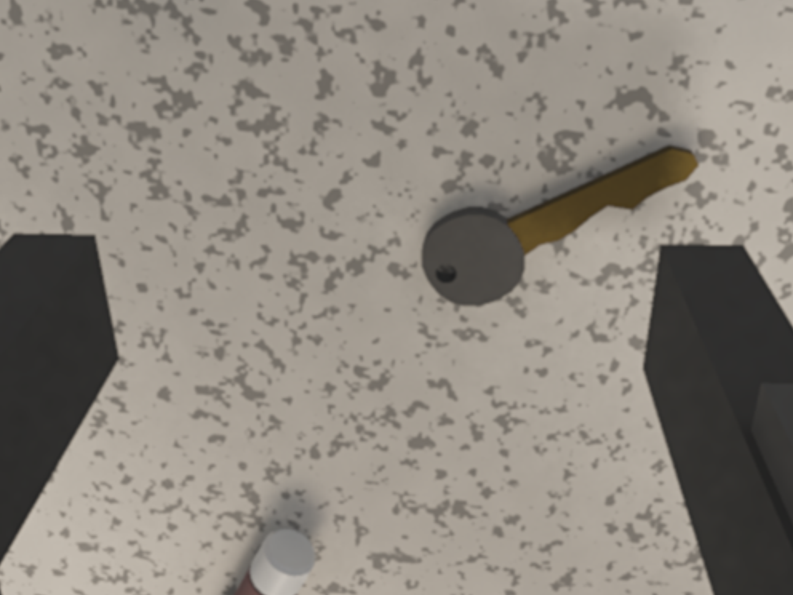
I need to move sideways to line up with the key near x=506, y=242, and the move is 2cm to the right.
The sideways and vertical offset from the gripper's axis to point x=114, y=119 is 5cm to the left and 1cm up.
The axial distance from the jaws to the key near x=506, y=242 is 3cm.
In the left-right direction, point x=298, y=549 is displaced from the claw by 2cm to the left.
